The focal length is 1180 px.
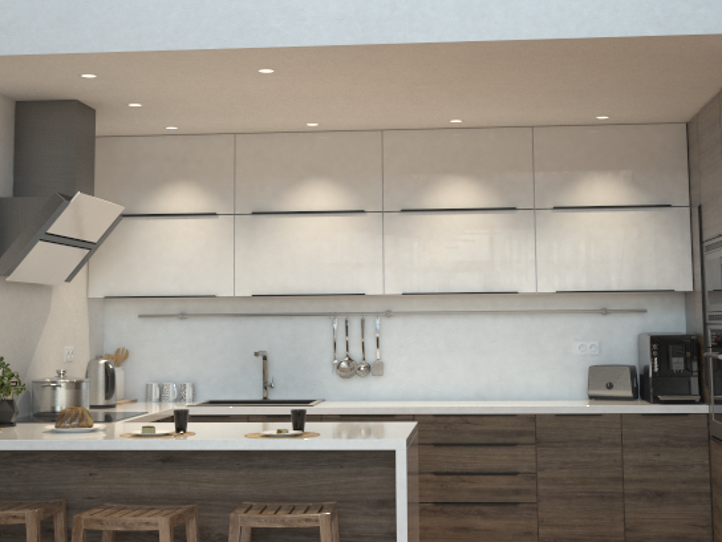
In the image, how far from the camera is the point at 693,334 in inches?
252

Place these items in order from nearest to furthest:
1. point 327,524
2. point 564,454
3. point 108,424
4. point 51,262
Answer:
point 327,524
point 108,424
point 51,262
point 564,454

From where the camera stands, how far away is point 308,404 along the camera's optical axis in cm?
651

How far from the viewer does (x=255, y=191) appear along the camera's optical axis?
22.3ft

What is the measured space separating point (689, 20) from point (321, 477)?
7.64ft

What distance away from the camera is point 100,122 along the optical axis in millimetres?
6445

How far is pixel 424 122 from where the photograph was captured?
6517mm

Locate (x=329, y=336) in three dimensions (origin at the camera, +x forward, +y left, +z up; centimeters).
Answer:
(703, 18, -39)

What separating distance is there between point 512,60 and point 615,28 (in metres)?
0.54

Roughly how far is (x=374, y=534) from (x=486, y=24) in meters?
2.08

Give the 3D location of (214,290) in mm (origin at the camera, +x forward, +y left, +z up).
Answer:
(6795, 841, -107)

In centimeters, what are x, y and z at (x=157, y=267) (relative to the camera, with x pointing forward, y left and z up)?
(684, 118, 2)

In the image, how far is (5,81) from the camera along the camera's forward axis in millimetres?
5336

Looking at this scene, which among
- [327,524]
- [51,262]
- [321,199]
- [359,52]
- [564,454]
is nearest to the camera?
[327,524]

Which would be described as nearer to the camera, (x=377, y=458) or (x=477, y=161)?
(x=377, y=458)

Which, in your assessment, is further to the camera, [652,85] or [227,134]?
[227,134]

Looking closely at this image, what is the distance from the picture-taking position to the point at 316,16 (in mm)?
4683

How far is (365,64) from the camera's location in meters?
5.02

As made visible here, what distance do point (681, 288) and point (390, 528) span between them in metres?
2.57

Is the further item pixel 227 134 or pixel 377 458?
pixel 227 134

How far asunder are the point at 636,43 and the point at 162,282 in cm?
327

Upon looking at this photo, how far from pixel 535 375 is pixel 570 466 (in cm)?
75

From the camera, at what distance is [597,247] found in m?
6.58
